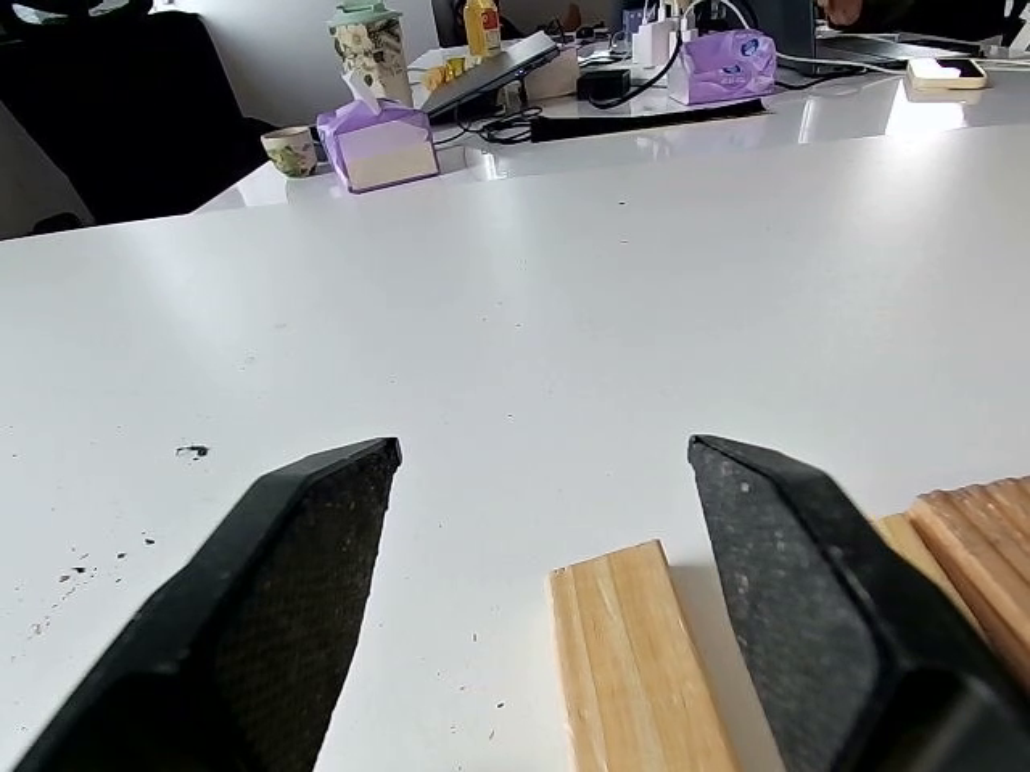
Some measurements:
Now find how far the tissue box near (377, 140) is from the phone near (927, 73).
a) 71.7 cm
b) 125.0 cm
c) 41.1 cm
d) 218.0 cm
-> a
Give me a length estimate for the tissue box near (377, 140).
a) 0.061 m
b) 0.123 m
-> b
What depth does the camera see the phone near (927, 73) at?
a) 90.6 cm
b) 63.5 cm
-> b
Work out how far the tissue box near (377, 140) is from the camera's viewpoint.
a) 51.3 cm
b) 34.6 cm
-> a
